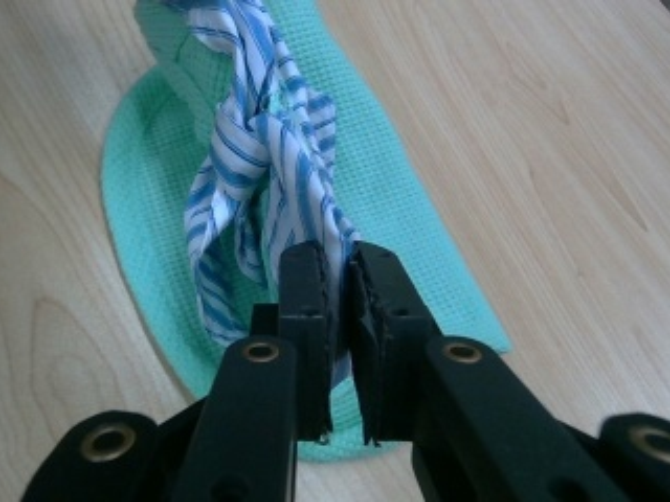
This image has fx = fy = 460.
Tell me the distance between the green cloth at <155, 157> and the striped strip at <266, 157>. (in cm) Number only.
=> 8.8
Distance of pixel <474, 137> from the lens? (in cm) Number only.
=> 23.8
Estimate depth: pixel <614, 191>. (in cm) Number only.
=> 26.2
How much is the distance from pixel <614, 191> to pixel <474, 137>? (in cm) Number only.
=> 8.9
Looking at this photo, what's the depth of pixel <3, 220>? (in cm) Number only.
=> 14.1
